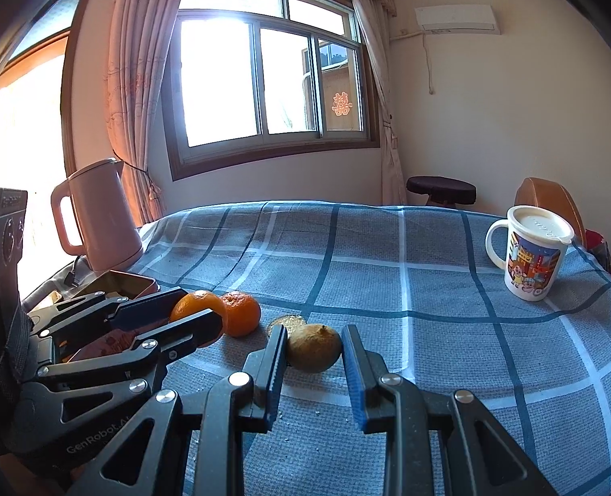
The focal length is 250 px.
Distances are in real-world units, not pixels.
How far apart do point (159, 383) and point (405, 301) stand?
0.239m

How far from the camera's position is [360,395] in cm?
6.9

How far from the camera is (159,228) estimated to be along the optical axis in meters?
0.497

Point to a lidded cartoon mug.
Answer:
[533, 257]

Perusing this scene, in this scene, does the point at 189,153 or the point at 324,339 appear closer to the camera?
the point at 324,339

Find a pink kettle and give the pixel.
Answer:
(100,220)

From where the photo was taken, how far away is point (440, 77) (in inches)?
65.23

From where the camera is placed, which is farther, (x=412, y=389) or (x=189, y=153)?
(x=189, y=153)

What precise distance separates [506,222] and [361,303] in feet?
0.727

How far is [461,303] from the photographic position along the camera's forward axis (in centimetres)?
23.3

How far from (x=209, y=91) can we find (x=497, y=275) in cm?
153.6

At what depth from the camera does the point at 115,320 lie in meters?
0.114

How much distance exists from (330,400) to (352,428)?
0.096ft

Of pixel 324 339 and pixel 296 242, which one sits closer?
pixel 324 339

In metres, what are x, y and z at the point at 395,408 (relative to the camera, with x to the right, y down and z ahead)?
(0.028, 0.050, 0.062)

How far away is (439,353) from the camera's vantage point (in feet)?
0.582

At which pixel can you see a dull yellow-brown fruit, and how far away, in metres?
(313, 347), 0.105 metres

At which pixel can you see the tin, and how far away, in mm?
(120,283), 295 mm

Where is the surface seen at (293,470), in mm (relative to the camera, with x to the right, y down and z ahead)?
(-9, 135, 105)

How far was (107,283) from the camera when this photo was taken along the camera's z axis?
0.294 meters

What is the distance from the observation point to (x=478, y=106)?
1522 millimetres
